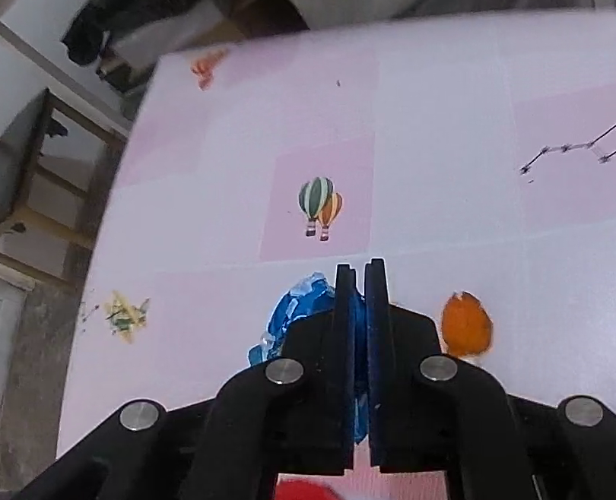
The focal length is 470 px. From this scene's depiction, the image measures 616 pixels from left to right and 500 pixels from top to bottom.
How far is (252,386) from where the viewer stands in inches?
3.06

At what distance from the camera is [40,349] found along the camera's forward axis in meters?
1.43

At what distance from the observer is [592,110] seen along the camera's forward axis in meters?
0.25

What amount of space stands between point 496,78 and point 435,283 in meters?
0.16

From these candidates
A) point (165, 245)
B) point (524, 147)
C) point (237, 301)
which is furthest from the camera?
point (165, 245)

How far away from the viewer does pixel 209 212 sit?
0.42 metres

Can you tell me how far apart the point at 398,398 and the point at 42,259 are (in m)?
1.58

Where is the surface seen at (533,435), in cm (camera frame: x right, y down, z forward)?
(3.6, 3.3, 6.8)

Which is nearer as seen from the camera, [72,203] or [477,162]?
[477,162]

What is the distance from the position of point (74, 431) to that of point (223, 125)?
358mm

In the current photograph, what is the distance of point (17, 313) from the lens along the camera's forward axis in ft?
5.12

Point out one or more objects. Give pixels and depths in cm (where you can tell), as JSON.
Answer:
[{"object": "orange scrap", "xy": [468, 324], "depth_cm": 25.8}, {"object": "crumpled blue wrapper", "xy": [296, 316]}, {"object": "pink table", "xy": [437, 134], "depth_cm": 31.6}]

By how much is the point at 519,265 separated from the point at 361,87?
0.21 metres

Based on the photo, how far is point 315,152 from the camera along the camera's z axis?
37.5 cm

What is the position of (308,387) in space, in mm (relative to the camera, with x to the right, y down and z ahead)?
(0, 25, 81)

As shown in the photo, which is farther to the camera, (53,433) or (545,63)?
(53,433)

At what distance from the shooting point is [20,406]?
1.42 m

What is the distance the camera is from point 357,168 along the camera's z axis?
1.134 ft
